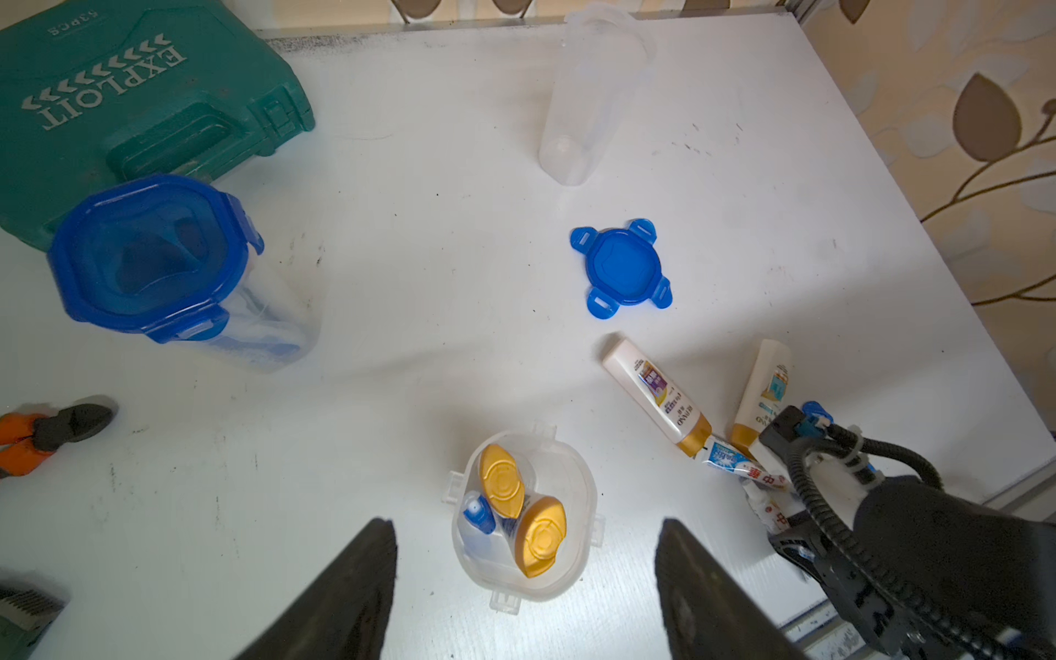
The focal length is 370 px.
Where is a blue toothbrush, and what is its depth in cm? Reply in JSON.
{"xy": [478, 511], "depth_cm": 21.0}
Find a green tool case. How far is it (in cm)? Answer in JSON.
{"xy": [131, 98], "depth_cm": 31.0}
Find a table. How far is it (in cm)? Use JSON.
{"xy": [399, 371], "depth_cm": 33.7}
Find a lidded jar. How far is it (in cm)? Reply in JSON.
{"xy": [154, 251], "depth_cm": 21.9}
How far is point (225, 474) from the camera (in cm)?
29.1
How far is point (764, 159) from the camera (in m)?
0.500
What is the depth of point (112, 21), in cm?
32.6
